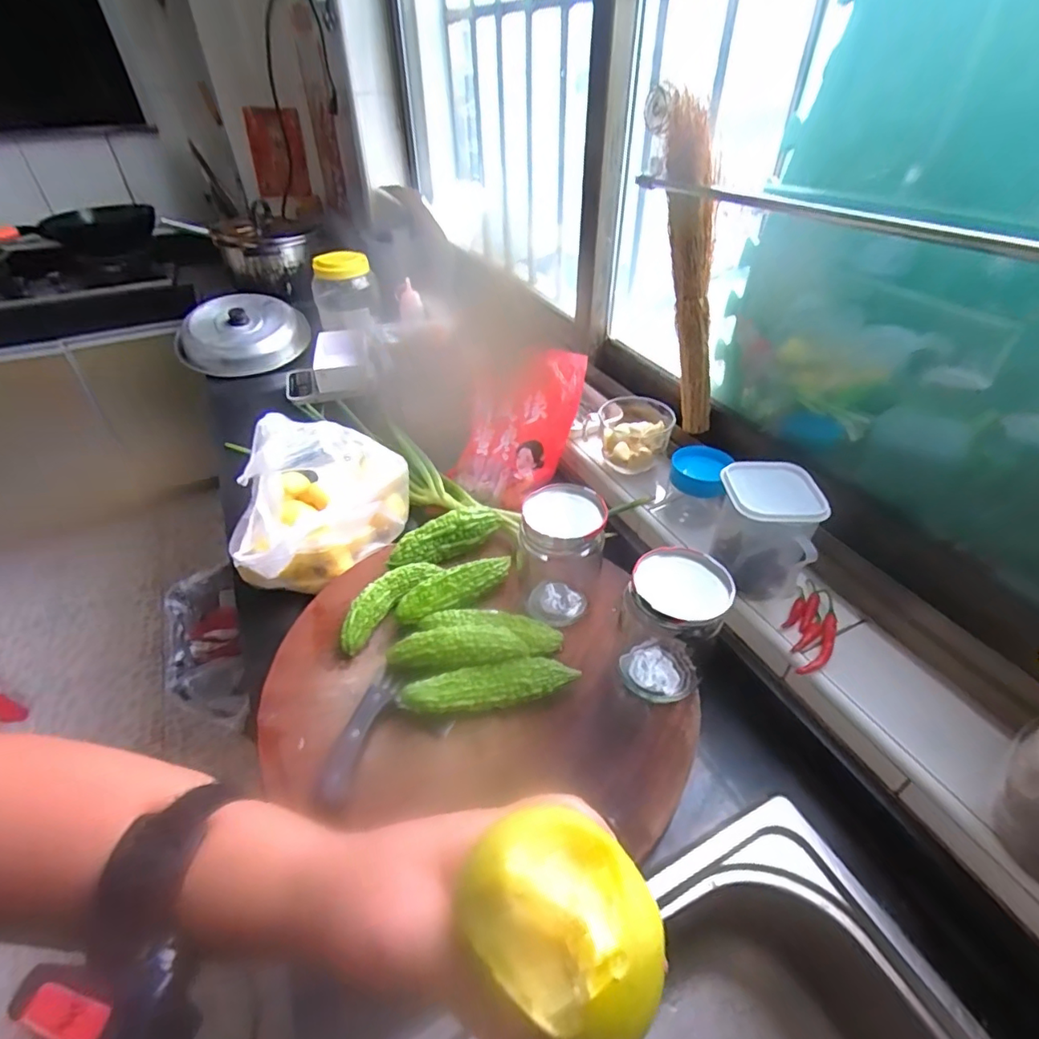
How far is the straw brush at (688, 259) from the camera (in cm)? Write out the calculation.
Edge pixels: (666, 83), (708, 430)
True size parallel to the image plane ≈ 42.5 cm
Apparent size = √((708 − 666)² + (430 − 83)²) = 350 px
Focal length ≈ 540 px
Distance from the camera = focal length × true size / apparent size = 540 × 42.5 / 350 = 65.6 cm
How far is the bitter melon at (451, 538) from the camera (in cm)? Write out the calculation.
Edge pixels: (387, 565), (500, 515)
True size parallel to the image plane ≈ 15.6 cm
Apparent size = √((500 − 387)² + (565 − 515)²) = 124 px
Distance from the camera = focal length × true size / apparent size = 540 × 15.6 / 124 = 67.9 cm
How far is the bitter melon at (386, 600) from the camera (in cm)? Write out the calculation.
Edge pixels: (338, 650), (427, 561)
True size parallel to the image plane ≈ 14.4 cm
Apparent size = √((427 − 338)² + (650 − 561)²) = 126 px
Distance from the camera = focal length × true size / apparent size = 540 × 14.4 / 126 = 61.7 cm
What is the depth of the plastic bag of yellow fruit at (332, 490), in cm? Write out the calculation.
Edge pixels: (314, 421), (314, 594)
True size parallel to the image plane ≈ 24.2 cm
Apparent size = 594 − 421 = 173 px
Distance from the camera = focal length × true size / apparent size = 540 × 24.2 / 173 = 75.5 cm
